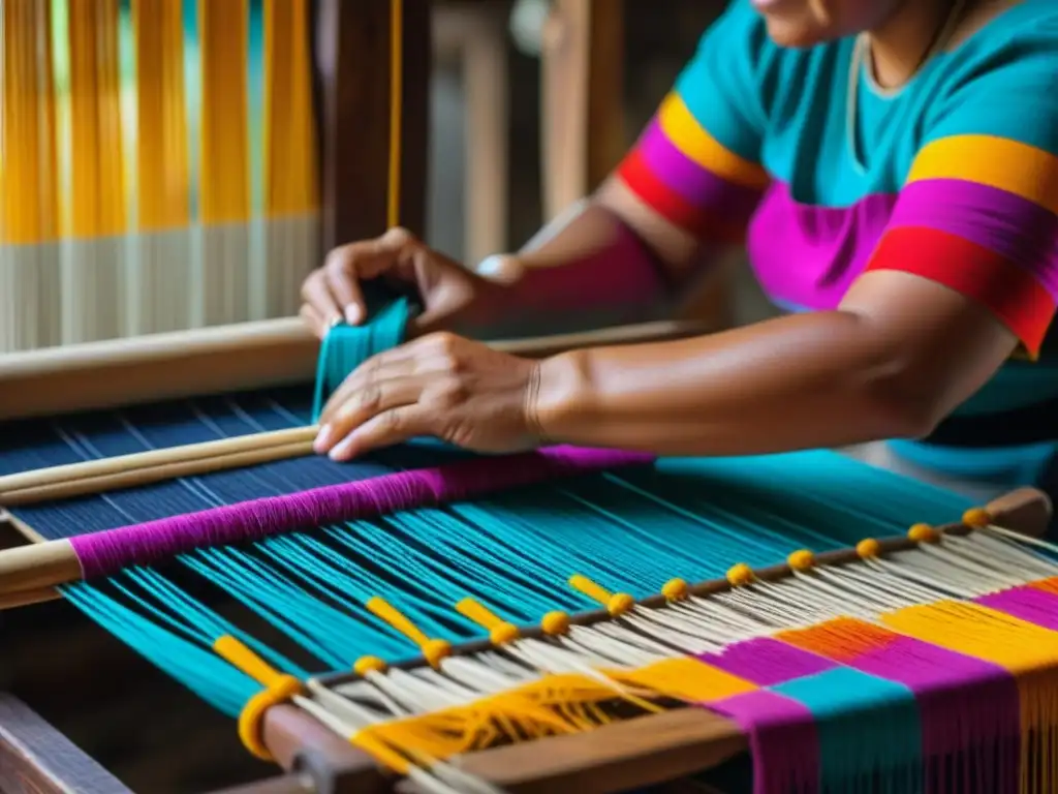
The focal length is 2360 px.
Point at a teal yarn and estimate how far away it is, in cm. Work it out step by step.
Position in the image: (356, 347)
Edge pixels: (312, 399), (408, 301)
Apparent size = sqrt((408 - 312)^2 + (399 - 301)^2) = 137 px
Physical size ≈ 10.6 cm
Distance = focal length * physical size / apparent size = 2360 * 10.6 / 137 = 182.6 cm
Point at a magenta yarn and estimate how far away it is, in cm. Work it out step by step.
Position in the image: (333, 505)
Edge pixels: (74, 552), (654, 458)
Apparent size = sqrt((654 - 74)^2 + (552 - 458)^2) = 588 px
Physical size ≈ 40.6 cm
Distance = focal length * physical size / apparent size = 2360 * 40.6 / 588 = 163.0 cm
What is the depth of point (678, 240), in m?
2.094
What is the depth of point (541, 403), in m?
1.651
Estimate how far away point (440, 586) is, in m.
1.542
